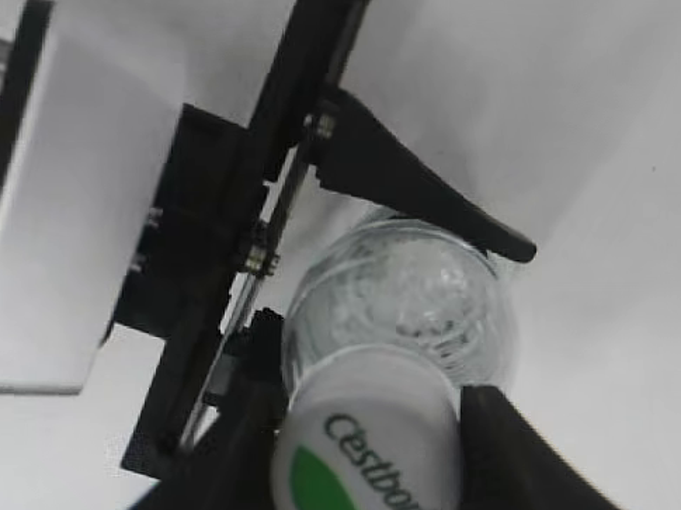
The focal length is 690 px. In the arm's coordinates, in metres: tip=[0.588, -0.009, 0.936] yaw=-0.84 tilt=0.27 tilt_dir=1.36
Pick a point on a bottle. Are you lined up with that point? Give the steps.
Bottle: pixel (384, 457)
Where the gripper would land: (370, 439)
Error right in the picture ≈ 0.005 m
Error up in the picture ≈ 0.005 m (measured parallel to the ground, though from here the point appears below the landing spot)
Picture right, in the arm's axes = (cos(yaw), sin(yaw)) = (cos(-0.84), sin(-0.84)) = (0.667, -0.745)
Picture up, in the arm's axes = (-sin(yaw), cos(yaw)) = (0.745, 0.667)
Move = error right × picture right + error up × picture up = 0.005 × (0.667, -0.745) + 0.005 × (0.745, 0.667) = (0.007, 0.000) m
Goal = tip + move = (0.588, -0.009) + (0.007, 0.000) = (0.595, -0.009) m
Distance to move = √(0.007² + 0.000²) = 0.007 m
Lined up (within 0.02 m)? 0.007 < 0.02, so yes
